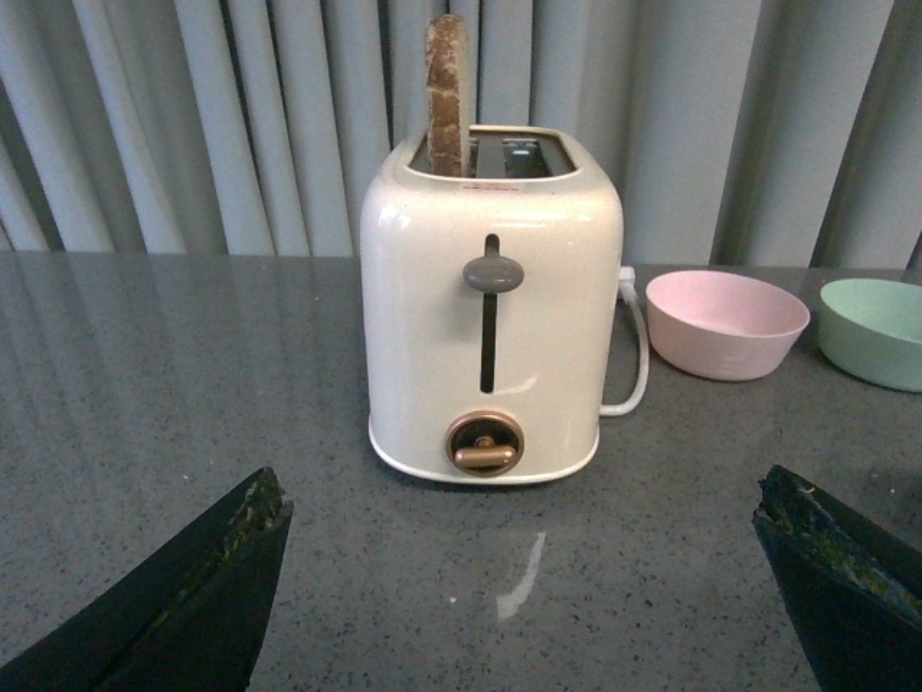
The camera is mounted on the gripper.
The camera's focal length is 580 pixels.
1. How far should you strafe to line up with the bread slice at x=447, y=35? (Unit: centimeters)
Left 1.5cm
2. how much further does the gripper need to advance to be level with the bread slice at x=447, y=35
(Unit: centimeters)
Approximately 25.3cm
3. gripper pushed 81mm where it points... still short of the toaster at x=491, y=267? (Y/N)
Y
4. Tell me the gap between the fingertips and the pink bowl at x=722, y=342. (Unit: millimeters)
Approximately 341mm
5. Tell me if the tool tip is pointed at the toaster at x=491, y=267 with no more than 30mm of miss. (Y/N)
Y
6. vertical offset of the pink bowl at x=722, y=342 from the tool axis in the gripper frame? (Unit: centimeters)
Down 12.1cm
